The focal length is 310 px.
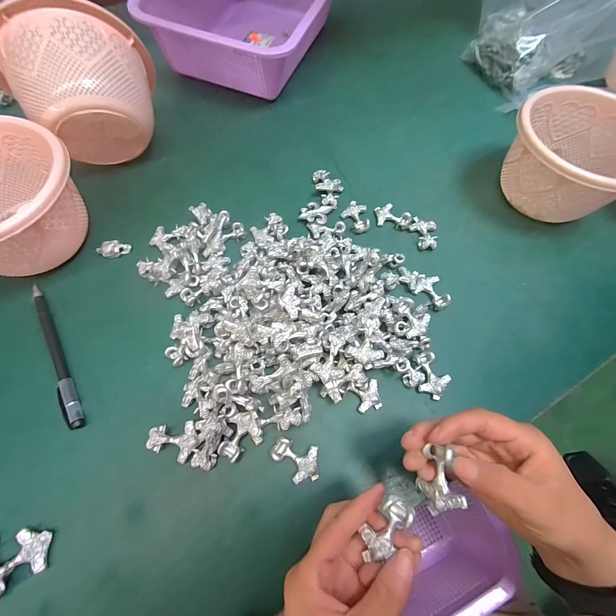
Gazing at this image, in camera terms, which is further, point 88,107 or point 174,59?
point 174,59

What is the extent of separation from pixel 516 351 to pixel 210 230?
12.97 inches

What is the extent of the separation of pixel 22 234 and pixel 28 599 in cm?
27.0

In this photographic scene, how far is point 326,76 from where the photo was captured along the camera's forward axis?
0.49m

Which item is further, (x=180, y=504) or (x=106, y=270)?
(x=106, y=270)

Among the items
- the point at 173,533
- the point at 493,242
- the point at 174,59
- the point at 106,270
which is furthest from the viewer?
the point at 174,59

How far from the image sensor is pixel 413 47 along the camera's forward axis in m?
0.54

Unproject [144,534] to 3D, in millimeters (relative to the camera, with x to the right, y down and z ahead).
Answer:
(-123, 169, 230)

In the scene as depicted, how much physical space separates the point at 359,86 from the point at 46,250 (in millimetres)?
475

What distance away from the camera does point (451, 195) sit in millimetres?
384

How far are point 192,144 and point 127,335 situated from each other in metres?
0.27

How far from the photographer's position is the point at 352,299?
0.29m

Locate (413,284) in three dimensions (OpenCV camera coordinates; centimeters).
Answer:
(11.0, -2.4, 32.0)

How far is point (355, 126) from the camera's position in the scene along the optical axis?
437mm

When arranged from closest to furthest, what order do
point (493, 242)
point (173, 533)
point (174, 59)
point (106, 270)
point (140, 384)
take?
point (173, 533) → point (140, 384) → point (106, 270) → point (493, 242) → point (174, 59)

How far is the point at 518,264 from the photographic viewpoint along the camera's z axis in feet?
1.14

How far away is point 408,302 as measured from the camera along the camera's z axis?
289mm

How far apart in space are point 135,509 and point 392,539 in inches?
7.53

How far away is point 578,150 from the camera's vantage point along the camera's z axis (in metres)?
0.37

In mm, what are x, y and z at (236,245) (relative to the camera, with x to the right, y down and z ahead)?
(-79, -69, 341)

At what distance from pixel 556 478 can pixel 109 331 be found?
362mm

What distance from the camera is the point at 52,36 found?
27.6cm

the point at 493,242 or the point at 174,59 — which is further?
the point at 174,59
